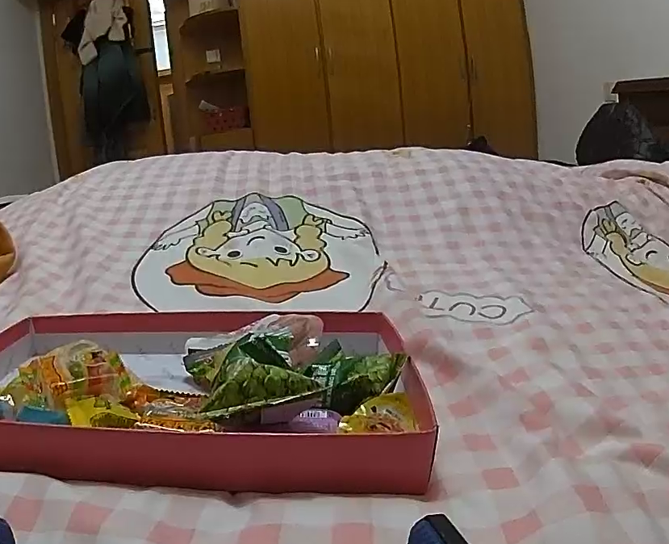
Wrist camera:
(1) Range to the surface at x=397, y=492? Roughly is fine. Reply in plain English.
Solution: From the viewpoint of this photo, the surface at x=397, y=492 is 0.20 metres away.
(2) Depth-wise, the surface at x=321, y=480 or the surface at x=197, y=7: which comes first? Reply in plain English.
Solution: Of the surface at x=321, y=480 and the surface at x=197, y=7, the camera is closer to the surface at x=321, y=480.
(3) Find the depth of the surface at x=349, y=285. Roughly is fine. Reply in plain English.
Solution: The z-distance from the camera to the surface at x=349, y=285 is 0.50 metres.
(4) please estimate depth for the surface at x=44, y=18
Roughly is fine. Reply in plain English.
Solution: In camera coordinates, the surface at x=44, y=18 has a depth of 2.86 metres.
